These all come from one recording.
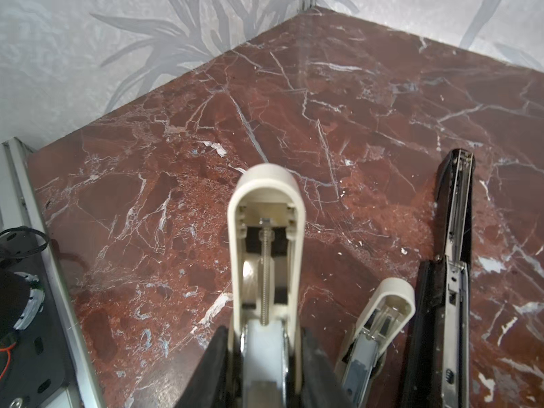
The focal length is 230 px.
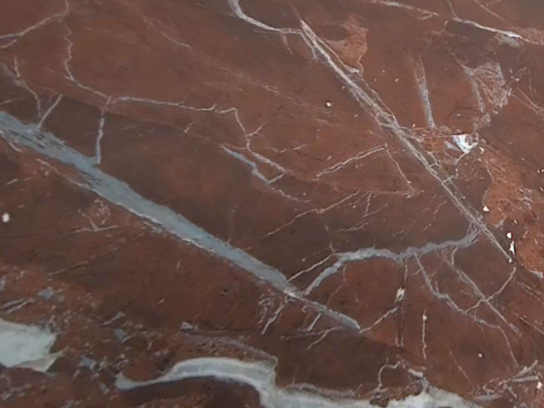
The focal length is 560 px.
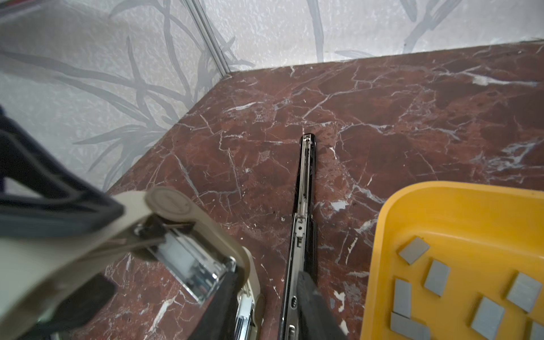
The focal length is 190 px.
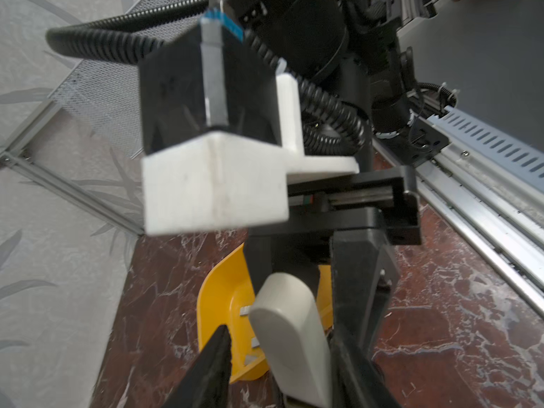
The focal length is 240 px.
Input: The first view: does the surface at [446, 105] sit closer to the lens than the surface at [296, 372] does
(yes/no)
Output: No
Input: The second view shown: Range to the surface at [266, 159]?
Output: It's roughly 23.5 cm from the lens.
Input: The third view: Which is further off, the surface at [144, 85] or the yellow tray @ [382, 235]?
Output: The more distant is the surface at [144, 85].
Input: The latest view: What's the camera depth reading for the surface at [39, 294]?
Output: It's about 55.2 cm away.
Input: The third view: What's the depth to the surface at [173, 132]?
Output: It's roughly 57.6 cm from the lens.
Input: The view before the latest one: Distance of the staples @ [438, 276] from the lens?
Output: 17.3 cm from the camera.
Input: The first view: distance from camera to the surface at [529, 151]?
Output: It's 30.9 cm away.
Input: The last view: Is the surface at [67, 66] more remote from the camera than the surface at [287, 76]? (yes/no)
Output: Yes
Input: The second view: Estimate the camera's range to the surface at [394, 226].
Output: It's about 23.2 cm away.
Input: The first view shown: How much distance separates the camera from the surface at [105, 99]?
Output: 44.5 cm, roughly.
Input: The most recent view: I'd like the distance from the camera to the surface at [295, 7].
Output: Depth: 11.0 cm.
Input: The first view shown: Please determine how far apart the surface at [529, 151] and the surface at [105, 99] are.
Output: I get 68.7 cm.
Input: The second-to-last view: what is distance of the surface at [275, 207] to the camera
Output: Somewhere near 28.9 cm.
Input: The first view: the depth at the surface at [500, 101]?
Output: It's about 36.2 cm away.
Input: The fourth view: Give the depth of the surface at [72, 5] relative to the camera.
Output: The depth is 49.7 cm.
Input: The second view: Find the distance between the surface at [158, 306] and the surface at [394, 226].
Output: Around 9.0 cm, point to point.
